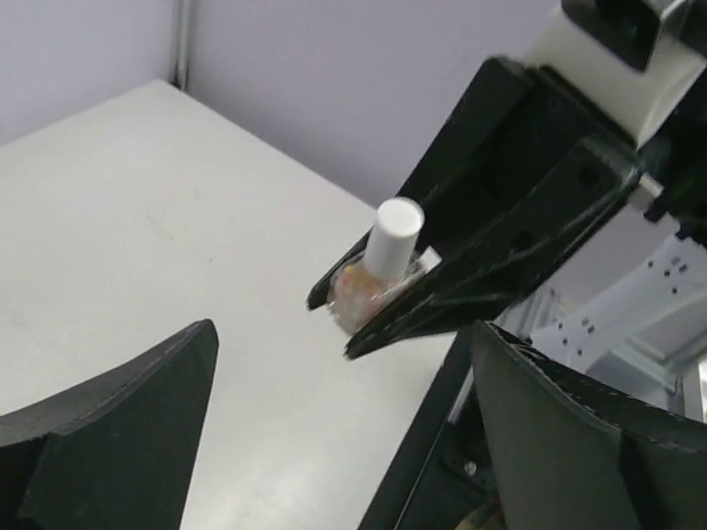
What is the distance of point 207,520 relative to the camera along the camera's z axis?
1.671ft

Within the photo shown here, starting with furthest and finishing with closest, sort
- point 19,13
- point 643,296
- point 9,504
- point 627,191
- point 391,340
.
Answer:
point 19,13
point 643,296
point 391,340
point 627,191
point 9,504

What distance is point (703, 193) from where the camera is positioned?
26.9cm

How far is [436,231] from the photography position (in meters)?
0.232

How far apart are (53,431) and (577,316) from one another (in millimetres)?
562

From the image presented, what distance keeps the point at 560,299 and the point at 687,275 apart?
0.377m

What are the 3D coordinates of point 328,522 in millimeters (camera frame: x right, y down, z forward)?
(-26, 271, 542)

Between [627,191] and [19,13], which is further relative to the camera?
[19,13]

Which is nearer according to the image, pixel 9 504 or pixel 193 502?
pixel 9 504

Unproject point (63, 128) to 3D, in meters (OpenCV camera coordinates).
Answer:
(-0.449, -0.212, 0.798)

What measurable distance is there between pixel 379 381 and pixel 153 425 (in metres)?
0.587

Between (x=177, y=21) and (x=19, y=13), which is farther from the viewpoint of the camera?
(x=177, y=21)

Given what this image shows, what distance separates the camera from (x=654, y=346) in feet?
2.747

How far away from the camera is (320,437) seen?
23.65 inches

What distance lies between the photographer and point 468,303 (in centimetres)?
21.7

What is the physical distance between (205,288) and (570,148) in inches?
22.37

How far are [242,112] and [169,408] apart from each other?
0.941m

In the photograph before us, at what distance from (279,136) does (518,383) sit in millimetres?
920

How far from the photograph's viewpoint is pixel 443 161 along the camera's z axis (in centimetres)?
21.3

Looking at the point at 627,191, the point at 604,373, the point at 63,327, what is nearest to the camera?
the point at 627,191

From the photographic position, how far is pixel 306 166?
3.214ft

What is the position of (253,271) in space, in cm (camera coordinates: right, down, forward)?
(-14.0, 0.9, 72.8)

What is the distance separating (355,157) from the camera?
924mm
